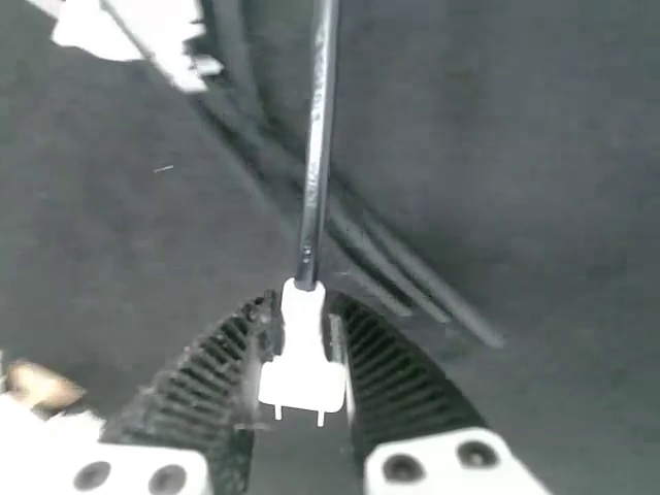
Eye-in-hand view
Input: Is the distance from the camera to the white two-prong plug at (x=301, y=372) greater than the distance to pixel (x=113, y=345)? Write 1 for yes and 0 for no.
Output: 0
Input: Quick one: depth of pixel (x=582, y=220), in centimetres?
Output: 15.5 cm
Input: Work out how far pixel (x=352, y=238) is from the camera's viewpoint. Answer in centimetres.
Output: 16.5 cm
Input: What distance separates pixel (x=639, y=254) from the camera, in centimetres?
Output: 16.0 cm
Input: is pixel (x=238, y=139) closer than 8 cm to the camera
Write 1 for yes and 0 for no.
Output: 0
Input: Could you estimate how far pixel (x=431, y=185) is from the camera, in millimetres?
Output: 153 mm
